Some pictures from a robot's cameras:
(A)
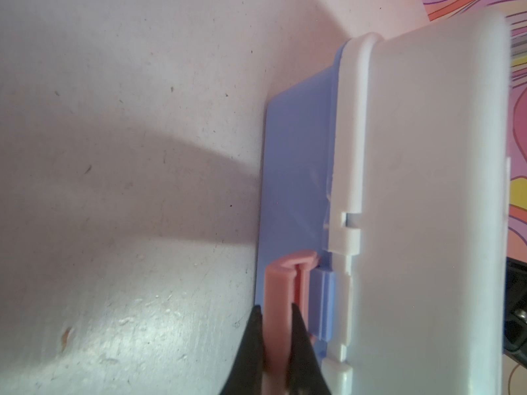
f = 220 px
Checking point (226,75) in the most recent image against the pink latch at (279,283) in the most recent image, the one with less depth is the pink latch at (279,283) in the most recent image.
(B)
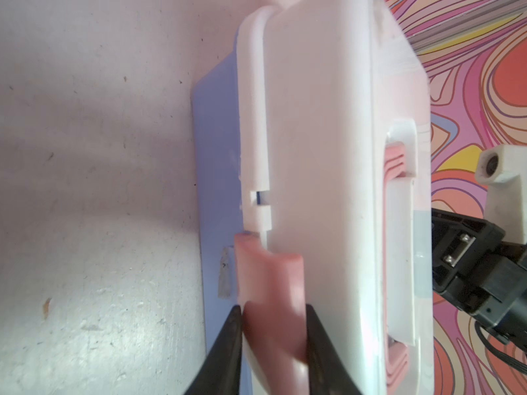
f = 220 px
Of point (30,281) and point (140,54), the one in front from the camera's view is point (30,281).
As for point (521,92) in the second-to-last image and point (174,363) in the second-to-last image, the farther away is point (521,92) in the second-to-last image.
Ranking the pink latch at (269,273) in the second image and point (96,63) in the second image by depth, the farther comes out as point (96,63) in the second image.
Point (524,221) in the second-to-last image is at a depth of forty-six centimetres.
